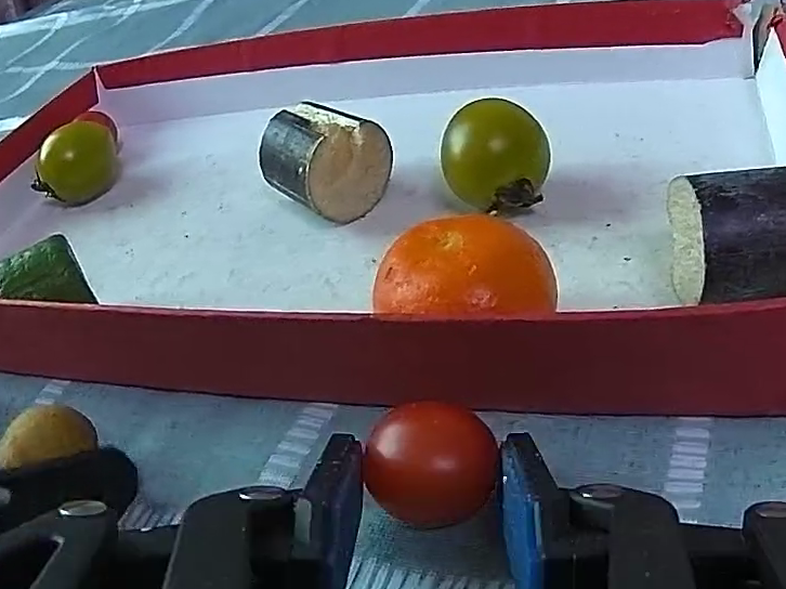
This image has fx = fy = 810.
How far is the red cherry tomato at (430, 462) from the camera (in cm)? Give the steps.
Real span ≈ 2.3 cm
Endpoints: (430, 402), (430, 528)
Span in pixels = 528 - 402 = 126 px
Distance from the camera = focal length × real span / span in pixels = 810 × 2.3 / 126 = 14.8 cm
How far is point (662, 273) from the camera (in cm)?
22.8
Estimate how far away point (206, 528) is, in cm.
8.5
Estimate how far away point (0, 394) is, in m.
0.234
